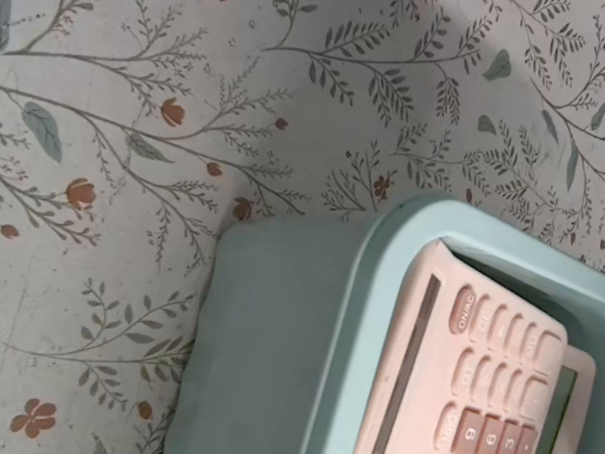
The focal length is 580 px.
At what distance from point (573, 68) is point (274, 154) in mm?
286

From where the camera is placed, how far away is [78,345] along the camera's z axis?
10.52 inches

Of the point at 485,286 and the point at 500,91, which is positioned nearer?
the point at 485,286

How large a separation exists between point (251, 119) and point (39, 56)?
9.6cm

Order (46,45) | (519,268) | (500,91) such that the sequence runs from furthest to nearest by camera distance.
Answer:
(500,91), (46,45), (519,268)

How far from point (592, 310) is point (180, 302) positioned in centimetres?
20.2

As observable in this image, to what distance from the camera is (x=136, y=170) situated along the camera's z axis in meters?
0.273

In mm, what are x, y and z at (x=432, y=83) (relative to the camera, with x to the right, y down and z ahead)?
(85, -84, 369)

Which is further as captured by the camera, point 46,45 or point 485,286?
point 46,45

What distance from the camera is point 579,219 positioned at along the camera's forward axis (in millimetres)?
492

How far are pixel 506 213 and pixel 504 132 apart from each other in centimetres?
5.7

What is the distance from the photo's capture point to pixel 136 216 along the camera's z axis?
275 millimetres

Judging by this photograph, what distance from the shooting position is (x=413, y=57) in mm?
357

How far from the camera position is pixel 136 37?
0.266m

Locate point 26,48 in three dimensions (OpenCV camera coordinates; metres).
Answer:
(-0.104, -0.063, 0.244)

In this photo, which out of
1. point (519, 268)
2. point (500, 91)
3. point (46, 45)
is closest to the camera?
point (519, 268)

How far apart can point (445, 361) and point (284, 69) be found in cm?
16.7

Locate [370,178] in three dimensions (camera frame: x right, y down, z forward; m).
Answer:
(0.043, -0.027, 0.351)

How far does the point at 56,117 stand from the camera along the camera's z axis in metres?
0.252

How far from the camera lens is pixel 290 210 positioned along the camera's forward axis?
321 millimetres

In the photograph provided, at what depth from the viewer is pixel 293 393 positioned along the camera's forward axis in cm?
19.0

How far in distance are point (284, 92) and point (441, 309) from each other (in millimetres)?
150
